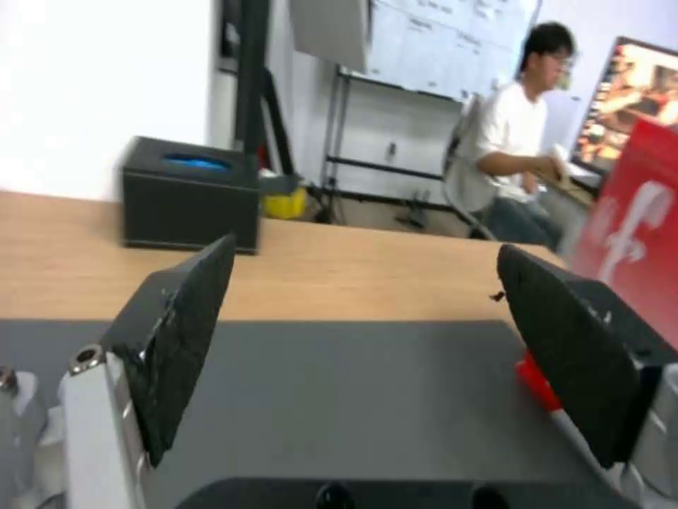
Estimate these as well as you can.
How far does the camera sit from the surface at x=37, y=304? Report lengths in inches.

15.4 in.

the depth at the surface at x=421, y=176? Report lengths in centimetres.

309.7 cm.

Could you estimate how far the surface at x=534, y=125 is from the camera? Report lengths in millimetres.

2087 mm.

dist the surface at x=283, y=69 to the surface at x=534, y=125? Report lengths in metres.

1.751 m.

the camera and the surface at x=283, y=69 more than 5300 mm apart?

No.

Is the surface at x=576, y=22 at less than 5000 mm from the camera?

Yes.

